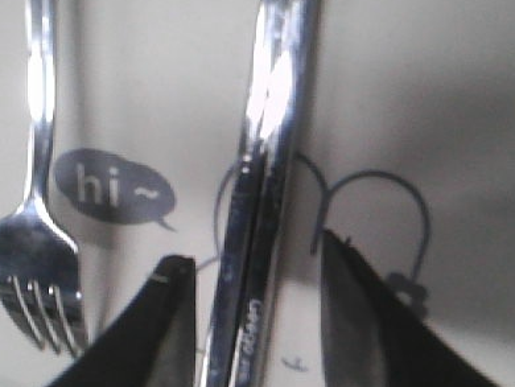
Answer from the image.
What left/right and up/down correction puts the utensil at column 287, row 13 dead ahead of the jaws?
0.4 cm to the right / 4.5 cm up.
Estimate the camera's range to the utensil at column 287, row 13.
~13.3 cm.
